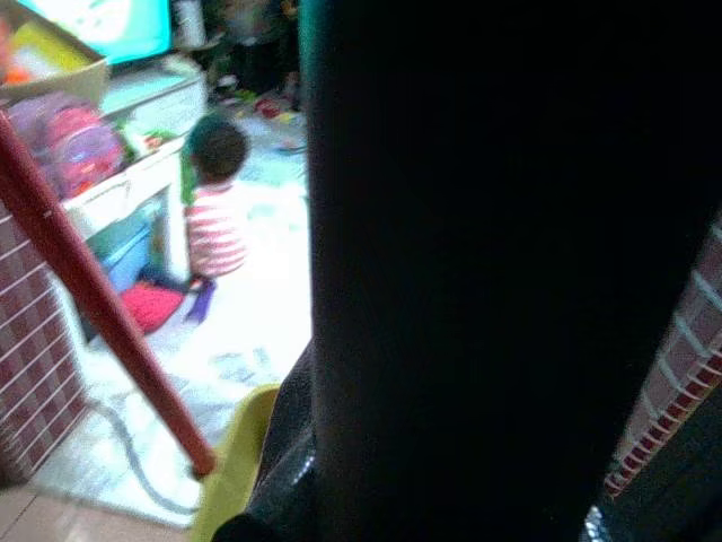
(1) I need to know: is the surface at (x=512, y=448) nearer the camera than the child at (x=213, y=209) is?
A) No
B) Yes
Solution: B
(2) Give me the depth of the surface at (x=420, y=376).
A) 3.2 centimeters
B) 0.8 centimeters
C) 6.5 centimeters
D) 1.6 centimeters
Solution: C
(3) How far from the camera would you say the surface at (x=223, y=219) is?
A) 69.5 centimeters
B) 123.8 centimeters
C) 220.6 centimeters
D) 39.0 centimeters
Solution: B
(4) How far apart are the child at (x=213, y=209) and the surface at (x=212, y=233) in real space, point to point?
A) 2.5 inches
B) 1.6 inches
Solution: A
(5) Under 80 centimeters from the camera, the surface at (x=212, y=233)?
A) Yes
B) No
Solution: B
